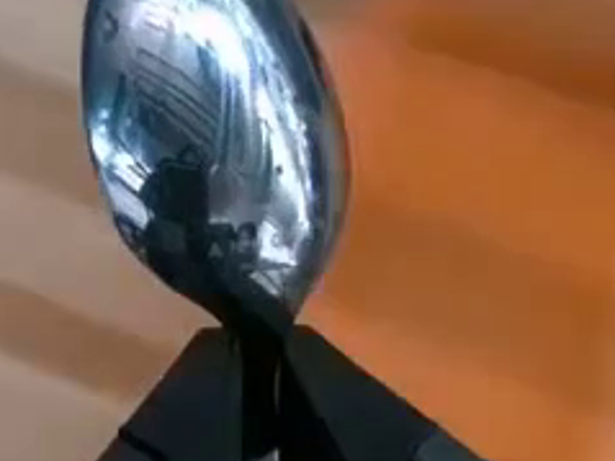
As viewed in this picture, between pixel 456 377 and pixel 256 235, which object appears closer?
pixel 256 235

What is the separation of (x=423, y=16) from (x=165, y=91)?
164mm

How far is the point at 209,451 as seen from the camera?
0.07 m

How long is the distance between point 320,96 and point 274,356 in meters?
0.03

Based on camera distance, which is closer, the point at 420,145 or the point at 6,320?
the point at 6,320

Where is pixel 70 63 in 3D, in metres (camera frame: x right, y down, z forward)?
(-0.064, -0.045, 0.218)

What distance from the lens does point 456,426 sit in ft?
0.81

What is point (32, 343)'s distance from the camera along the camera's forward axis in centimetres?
21.3

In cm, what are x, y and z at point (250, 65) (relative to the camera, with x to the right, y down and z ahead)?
(-0.6, -1.8, 9.0)

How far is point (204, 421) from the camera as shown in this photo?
7.6 cm

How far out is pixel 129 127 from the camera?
0.09 metres

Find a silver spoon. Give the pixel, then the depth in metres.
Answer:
(207, 145), 0.089 metres

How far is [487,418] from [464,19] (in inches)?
4.44

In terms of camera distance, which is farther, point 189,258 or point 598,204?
point 598,204

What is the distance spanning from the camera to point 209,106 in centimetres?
8.9

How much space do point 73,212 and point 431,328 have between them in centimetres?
10.6

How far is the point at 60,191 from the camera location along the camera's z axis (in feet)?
0.71

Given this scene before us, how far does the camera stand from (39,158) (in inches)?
8.47
